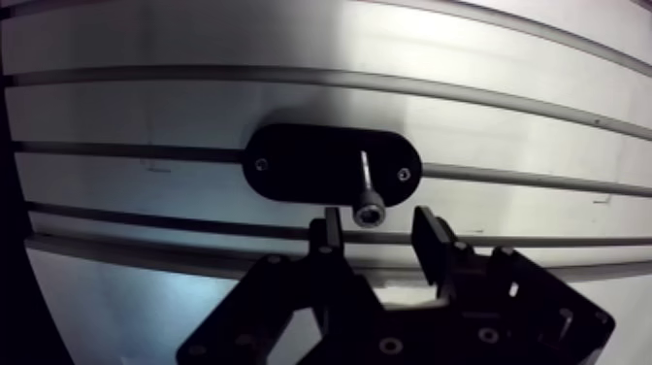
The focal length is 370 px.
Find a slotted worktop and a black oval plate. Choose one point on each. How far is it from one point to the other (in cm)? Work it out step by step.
Slotted worktop: at (146, 111), depth ≈ 20.7 cm
Black oval plate: at (300, 165), depth ≈ 20.8 cm
Offset across the image ≈ 10.0 cm
Depth offset = 20.8 - 20.7 = 0.1 cm
Distance = sqrt(offset across the image^2 + depth offset^2) = sqrt(10.0^2 + 0.1^2) = 10.0 cm
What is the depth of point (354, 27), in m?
0.19
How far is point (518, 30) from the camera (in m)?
0.19
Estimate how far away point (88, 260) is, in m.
0.24
